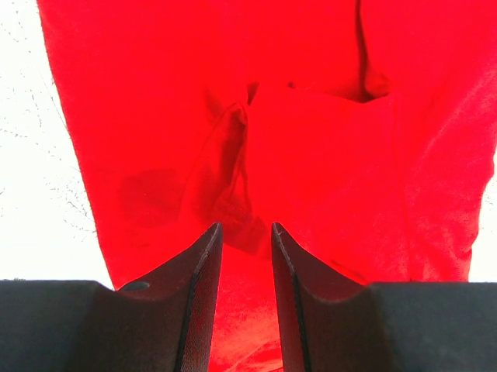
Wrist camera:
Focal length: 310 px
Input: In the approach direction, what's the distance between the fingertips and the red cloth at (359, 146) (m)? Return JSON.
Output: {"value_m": 0.045}
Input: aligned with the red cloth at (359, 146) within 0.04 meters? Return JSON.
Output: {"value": false}
